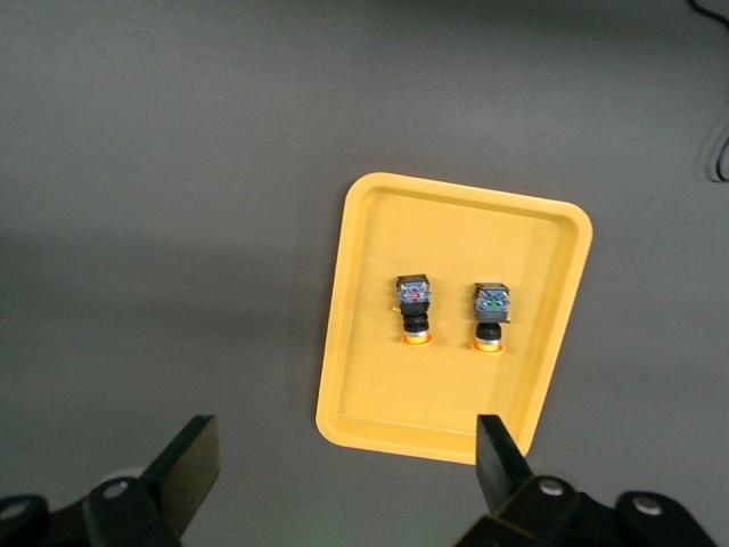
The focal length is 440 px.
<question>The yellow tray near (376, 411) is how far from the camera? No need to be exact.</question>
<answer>56 cm</answer>
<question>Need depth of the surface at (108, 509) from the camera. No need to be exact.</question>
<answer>10 cm</answer>
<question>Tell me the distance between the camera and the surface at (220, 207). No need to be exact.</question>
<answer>50 cm</answer>
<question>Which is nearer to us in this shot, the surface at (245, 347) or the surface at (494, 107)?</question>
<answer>The surface at (494, 107)</answer>
